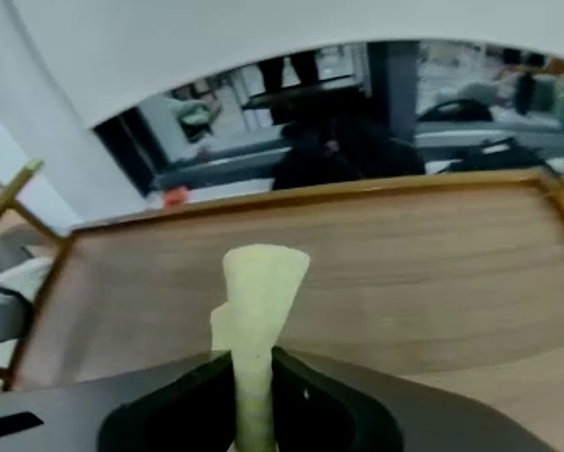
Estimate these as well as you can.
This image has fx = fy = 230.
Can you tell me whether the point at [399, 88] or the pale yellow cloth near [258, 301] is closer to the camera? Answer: The pale yellow cloth near [258, 301]
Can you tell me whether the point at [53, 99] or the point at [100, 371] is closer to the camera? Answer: The point at [100, 371]
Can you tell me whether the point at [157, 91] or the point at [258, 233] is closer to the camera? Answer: The point at [258, 233]
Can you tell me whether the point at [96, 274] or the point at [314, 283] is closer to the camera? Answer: The point at [314, 283]
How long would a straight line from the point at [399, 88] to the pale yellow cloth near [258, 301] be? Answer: Approx. 60.1 centimetres
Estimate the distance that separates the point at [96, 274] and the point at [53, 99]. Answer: Approx. 64.3 centimetres
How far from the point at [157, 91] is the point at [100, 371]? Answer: Approx. 58.9 centimetres
